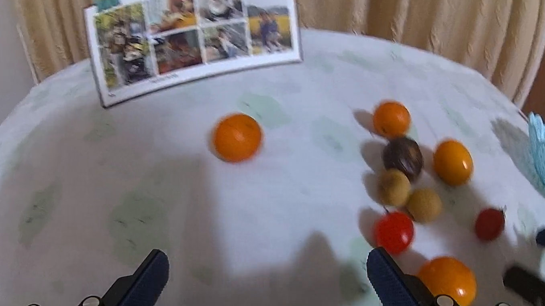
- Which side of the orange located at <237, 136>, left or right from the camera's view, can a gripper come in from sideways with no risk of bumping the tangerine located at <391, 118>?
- Left.
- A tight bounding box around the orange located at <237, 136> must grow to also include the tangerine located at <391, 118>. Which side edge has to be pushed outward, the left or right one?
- Right.
